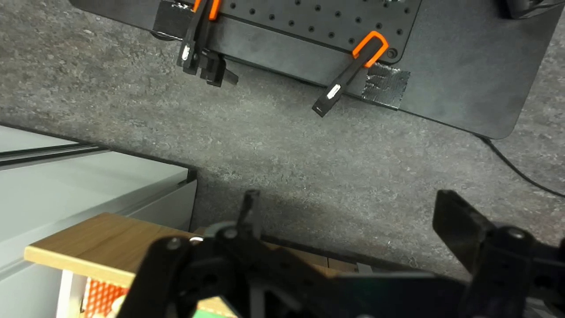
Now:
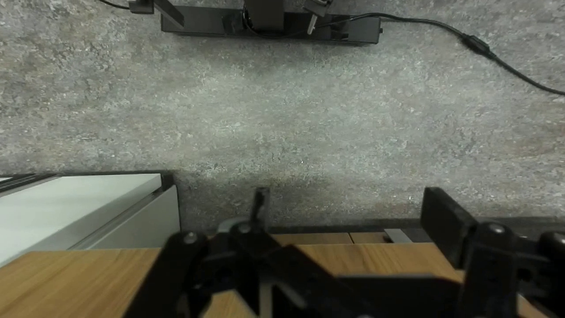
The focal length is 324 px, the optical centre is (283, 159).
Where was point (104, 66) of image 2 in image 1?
[166, 71]
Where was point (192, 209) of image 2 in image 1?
[205, 203]
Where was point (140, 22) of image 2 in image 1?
hidden
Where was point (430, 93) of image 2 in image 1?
[427, 159]
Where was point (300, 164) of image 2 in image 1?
[303, 189]
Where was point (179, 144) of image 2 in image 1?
[208, 147]
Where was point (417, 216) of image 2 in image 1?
[392, 260]
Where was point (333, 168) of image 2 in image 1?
[330, 200]
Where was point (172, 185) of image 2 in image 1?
[194, 180]
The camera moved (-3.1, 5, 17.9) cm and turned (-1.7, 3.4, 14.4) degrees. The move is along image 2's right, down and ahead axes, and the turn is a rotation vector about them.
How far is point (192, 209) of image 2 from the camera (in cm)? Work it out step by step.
In image 1: (205, 203)
Lens distortion: small
Corrected for the turn = (205, 203) rotated by (1.7, -3.4, -14.4) degrees = (197, 215)
Disparity in y = 215 − 209 = 6 px, too small to triangulate
Depth by eye ≈ 107.3 cm
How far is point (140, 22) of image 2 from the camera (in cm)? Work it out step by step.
In image 1: hidden, so can't triangulate
Depth by eye ≈ 98.8 cm
